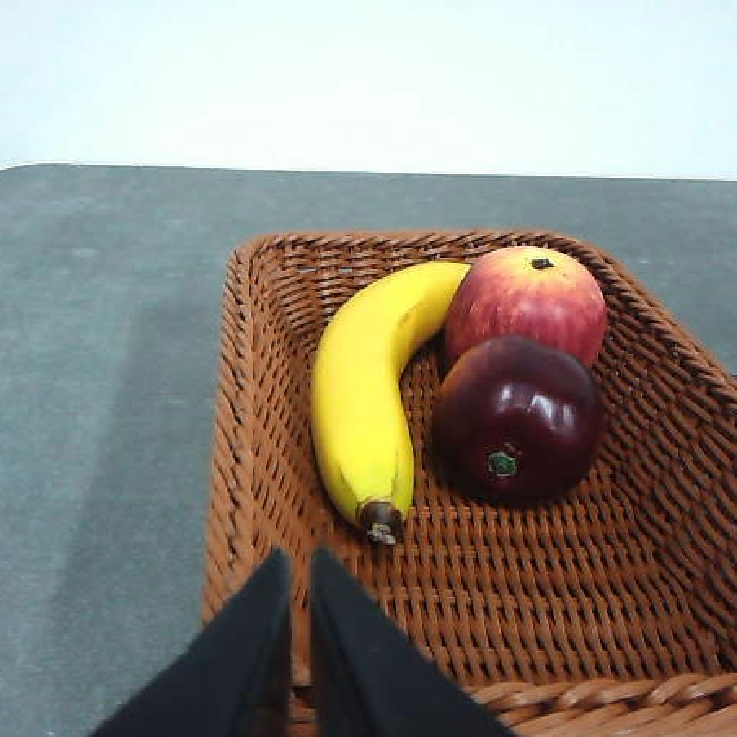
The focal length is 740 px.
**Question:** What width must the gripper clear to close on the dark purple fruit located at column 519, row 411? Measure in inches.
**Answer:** about 2.4 inches

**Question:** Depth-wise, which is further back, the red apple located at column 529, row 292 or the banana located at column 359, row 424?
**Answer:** the red apple

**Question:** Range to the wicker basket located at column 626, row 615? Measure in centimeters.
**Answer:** about 25.1 centimeters

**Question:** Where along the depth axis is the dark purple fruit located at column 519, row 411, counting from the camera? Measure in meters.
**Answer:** about 0.269 meters

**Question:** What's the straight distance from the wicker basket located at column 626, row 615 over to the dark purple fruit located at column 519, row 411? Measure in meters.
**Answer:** about 0.077 meters

